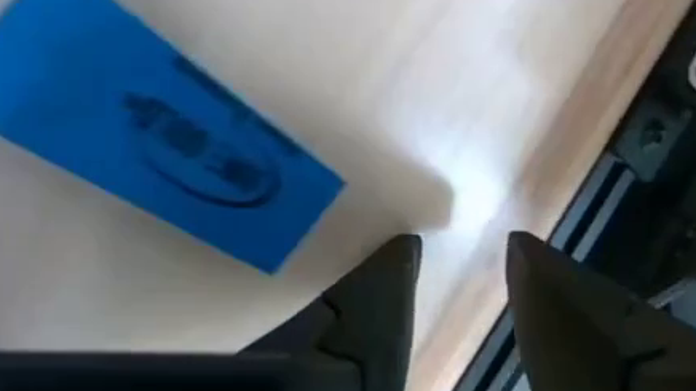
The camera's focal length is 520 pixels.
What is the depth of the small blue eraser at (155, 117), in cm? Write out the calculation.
Actual size ≈ 1.8 cm
Endpoints: (100, 187), (195, 67)
Apparent size = sqrt((195 - 100)^2 + (187 - 67)^2) = 153 px
Distance from the camera = focal length * actual size / apparent size = 520 * 1.8 / 153 = 6.1 cm
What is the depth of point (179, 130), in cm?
6.4
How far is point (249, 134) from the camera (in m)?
0.07
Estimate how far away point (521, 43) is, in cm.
9.0
